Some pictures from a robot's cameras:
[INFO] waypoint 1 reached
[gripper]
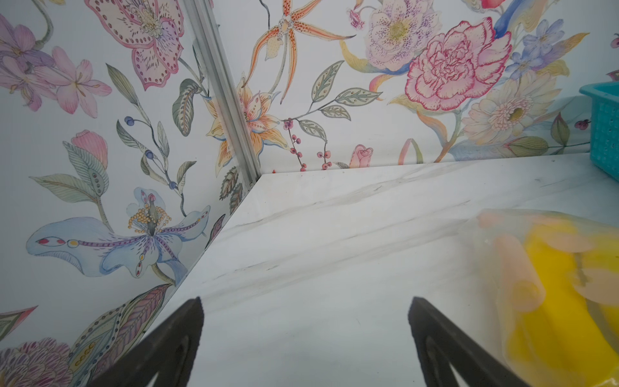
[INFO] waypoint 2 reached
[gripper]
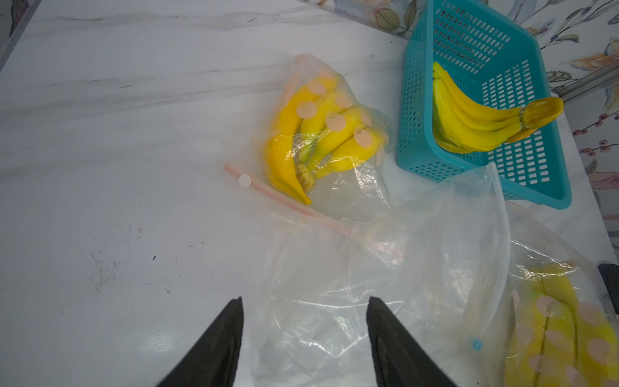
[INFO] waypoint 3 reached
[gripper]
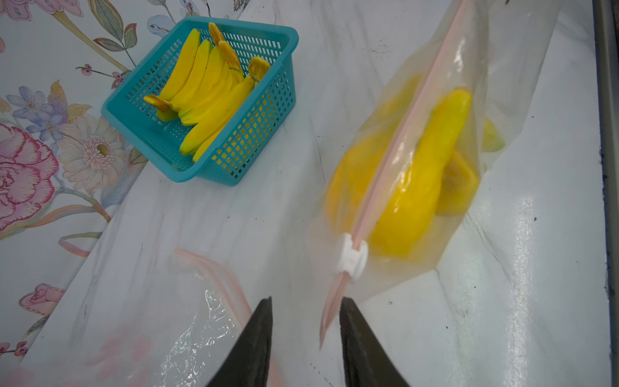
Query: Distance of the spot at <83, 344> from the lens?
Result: 33.9 cm
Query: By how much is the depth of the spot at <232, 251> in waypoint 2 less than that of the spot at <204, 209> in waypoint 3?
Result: 10.3 cm
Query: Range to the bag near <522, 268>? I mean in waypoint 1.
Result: 14.9 cm
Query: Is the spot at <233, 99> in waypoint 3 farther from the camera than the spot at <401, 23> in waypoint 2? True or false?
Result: false
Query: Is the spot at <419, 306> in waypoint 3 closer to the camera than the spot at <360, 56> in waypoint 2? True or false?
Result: true
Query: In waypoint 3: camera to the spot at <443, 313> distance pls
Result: 21.7 cm
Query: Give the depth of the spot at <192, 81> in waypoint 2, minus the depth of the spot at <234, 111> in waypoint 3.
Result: -5.1 cm
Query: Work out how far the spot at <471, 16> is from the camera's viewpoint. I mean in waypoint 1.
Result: 33.6 cm
